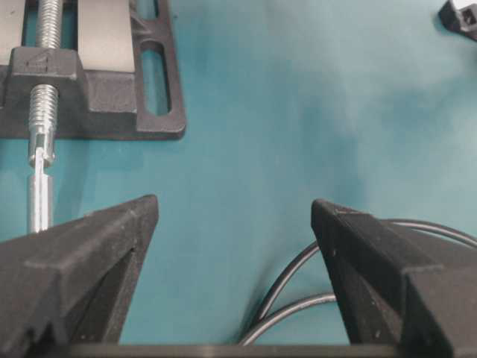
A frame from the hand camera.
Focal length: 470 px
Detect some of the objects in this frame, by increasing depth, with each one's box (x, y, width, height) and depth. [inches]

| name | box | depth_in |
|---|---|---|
| black cable | [239, 293, 97, 52] | 9.6 |
| black cable | [250, 242, 70, 85] | 10.5 |
| black metal part | [0, 0, 186, 140] | 10.8 |

